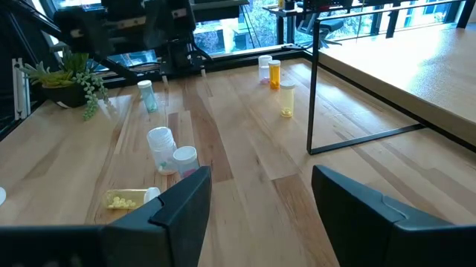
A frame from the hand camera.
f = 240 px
From the camera's view, which side of the white cap @ (186, 153) should you push, right or left, to slide it toward the pale yellow medicine bottle @ (286, 92)?
Options: left | right
left
Of the gripper's left or right sides in the wrist camera view, which one lacks the pale yellow medicine bottle @ (286, 92)?
Options: left | right
left
